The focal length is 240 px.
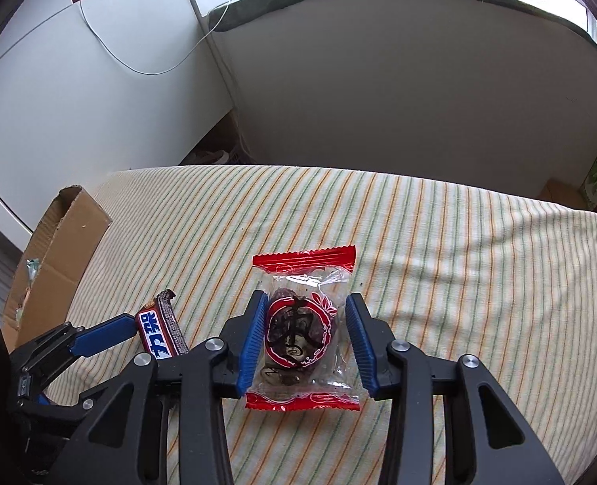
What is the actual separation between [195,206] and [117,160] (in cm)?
35.5

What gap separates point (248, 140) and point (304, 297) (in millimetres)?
764

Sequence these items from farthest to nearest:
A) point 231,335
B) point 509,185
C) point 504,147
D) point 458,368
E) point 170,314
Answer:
1. point 509,185
2. point 504,147
3. point 170,314
4. point 231,335
5. point 458,368

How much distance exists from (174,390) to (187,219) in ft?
0.549

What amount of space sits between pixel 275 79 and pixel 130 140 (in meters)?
0.383

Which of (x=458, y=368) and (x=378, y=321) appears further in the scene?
(x=378, y=321)

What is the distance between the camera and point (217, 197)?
0.207 meters

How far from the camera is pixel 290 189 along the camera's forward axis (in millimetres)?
189

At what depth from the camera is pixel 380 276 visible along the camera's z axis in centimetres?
13.5

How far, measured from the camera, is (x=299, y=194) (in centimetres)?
18.3

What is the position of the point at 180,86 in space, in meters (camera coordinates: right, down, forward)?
(-0.294, -0.380, 0.460)

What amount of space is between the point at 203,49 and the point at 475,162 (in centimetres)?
78.2

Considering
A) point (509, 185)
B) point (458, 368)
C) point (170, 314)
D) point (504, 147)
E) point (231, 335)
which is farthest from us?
point (509, 185)

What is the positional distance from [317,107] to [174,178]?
0.454m

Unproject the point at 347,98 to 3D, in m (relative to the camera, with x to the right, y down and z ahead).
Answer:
(0.115, -0.343, 0.501)

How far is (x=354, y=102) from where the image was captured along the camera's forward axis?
50.5cm

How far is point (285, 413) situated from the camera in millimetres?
106

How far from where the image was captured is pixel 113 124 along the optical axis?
1.131 feet

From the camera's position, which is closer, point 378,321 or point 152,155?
point 378,321

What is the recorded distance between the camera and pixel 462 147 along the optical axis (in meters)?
0.471

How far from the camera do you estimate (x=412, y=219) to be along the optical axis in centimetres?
14.9

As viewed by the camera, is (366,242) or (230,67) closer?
(366,242)

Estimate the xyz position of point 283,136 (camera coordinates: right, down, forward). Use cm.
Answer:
(-4.6, -31.7, 68.5)
